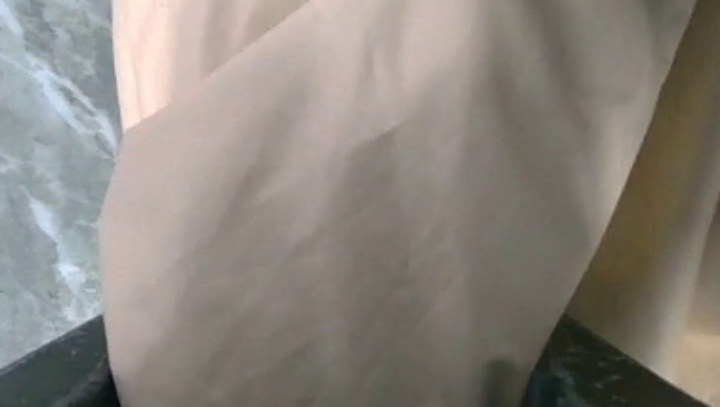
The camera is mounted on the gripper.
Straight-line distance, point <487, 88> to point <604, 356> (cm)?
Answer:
3.4 cm
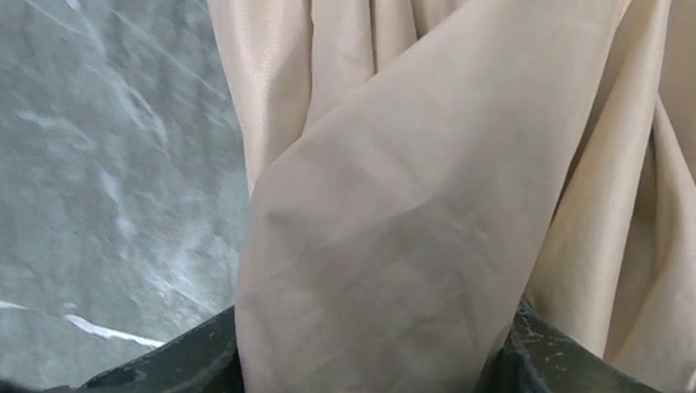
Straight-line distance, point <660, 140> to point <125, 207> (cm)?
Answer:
13.2 cm
